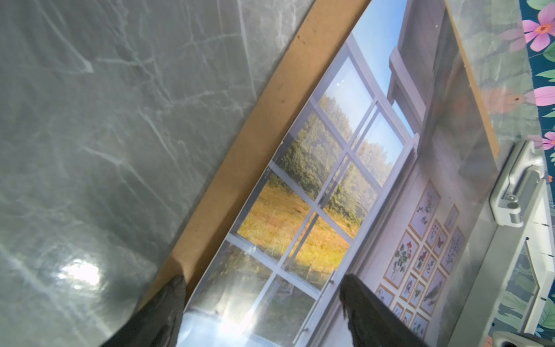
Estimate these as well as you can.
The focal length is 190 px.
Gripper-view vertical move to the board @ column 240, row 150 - Up
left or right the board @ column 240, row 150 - Left
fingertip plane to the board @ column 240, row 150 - 4 cm
